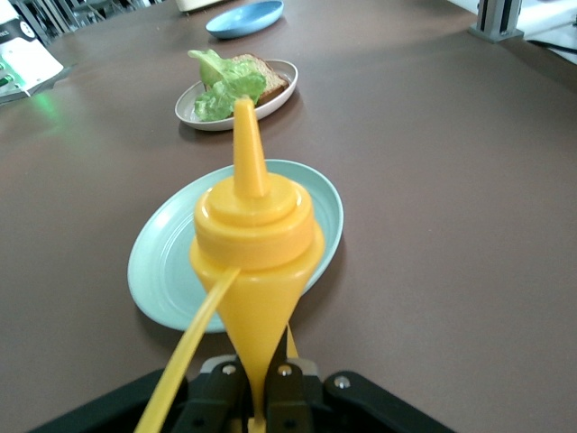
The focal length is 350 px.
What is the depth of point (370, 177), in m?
0.36
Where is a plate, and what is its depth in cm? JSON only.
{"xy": [167, 290], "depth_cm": 29.9}
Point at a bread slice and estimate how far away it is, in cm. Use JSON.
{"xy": [277, 83], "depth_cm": 52.0}
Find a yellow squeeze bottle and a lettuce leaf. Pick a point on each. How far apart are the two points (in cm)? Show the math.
Yellow squeeze bottle: pixel (257, 225), depth ≈ 10.5 cm
Lettuce leaf: pixel (229, 80), depth ≈ 51.2 cm
Difference in the image plane ≈ 22.0 cm
Depth difference = 51.2 − 10.5 = 40.7 cm
Distance = √(difference in the image plane² + depth difference²) = √(22.0² + 40.7²) = 46.3 cm
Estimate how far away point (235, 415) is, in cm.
10.2
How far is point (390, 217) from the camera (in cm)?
31.2
